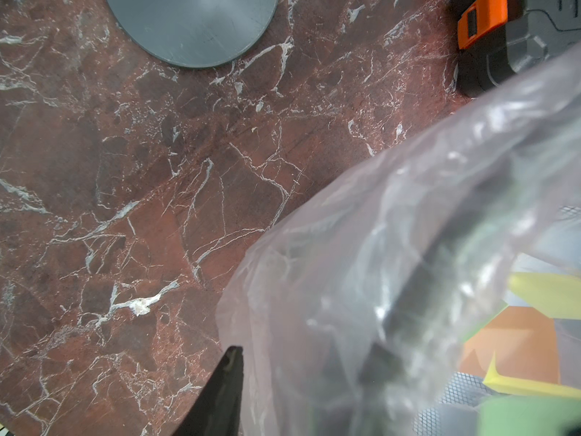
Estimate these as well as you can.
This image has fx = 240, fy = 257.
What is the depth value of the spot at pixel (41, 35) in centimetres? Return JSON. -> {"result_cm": 26.5}
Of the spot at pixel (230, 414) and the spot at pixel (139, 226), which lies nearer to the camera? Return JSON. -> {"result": "spot at pixel (230, 414)"}
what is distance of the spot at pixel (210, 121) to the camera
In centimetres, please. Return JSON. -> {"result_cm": 29.2}
